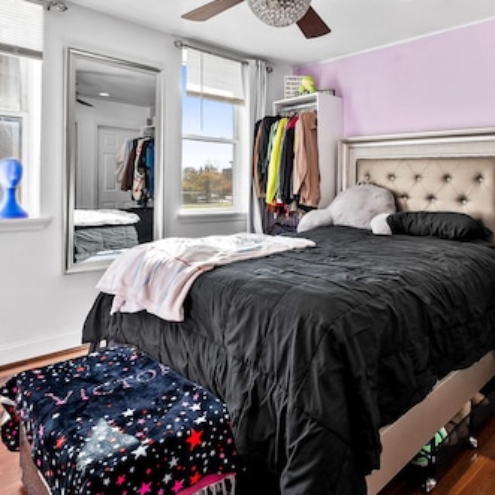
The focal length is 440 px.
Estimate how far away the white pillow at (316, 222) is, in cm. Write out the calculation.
Edges: (297, 226), (332, 216)
Physical size ~ 27.5 cm
Size in pixels = sqrt((332 - 297)**2 + (226 - 216)**2) = 36 px
Depth = focal length * physical size / size in pixels = 440 * 27.5 / 36 = 336.1 cm
